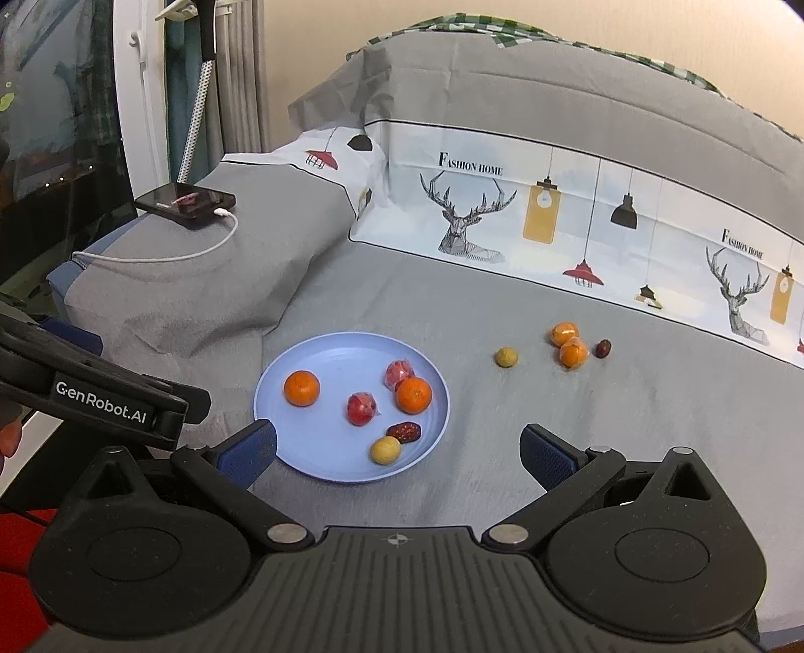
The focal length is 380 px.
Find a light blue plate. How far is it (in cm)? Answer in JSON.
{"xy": [322, 462], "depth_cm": 33.2}
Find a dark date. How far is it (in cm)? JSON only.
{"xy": [603, 348], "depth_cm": 46.1}
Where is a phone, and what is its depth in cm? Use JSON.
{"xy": [185, 202], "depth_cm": 39.7}
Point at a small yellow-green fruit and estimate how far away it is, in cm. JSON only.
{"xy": [505, 357], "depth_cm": 44.5}
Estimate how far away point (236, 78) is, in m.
0.76
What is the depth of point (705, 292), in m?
0.57
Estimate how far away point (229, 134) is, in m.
0.81
